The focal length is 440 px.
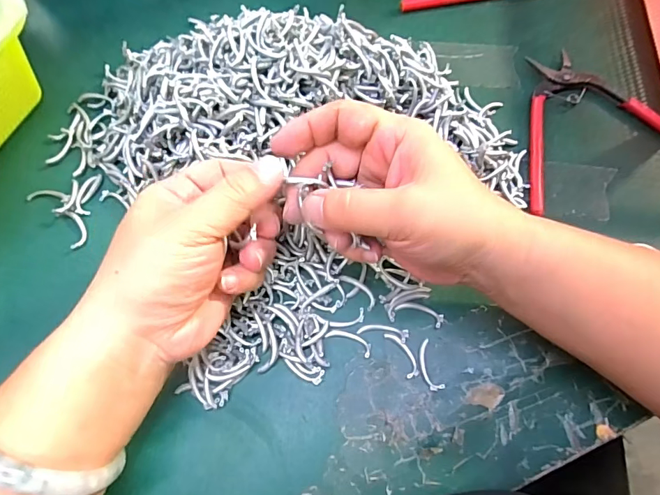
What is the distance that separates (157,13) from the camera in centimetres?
38.1

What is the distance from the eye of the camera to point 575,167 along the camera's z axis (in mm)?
310

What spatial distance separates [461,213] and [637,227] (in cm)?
17.6

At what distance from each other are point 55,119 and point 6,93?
0.110 feet

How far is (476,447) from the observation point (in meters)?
0.24

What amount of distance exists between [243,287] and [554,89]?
0.28m

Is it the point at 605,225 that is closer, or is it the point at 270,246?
the point at 270,246

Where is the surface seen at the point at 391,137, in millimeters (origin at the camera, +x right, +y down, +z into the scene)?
(30, -53, 213)

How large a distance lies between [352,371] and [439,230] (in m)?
0.11

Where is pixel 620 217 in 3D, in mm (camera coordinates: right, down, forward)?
(198, -20, 294)

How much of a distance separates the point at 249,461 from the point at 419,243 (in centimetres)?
15.2

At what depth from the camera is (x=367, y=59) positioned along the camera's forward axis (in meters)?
0.30

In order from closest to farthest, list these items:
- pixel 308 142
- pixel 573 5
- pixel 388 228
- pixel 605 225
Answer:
pixel 388 228
pixel 308 142
pixel 605 225
pixel 573 5

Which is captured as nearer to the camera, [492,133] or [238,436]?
[238,436]

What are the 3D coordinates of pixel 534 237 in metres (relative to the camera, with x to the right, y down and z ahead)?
(0.098, -0.004, 0.207)

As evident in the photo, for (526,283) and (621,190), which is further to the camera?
(621,190)

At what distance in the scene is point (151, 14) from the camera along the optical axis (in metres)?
0.38

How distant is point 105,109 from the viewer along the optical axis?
1.088ft

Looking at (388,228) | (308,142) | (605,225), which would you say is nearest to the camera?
(388,228)

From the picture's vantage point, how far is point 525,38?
357mm

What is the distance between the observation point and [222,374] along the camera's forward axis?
0.813 feet

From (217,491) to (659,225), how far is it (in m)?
0.33

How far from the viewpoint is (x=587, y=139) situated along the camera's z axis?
0.32 meters
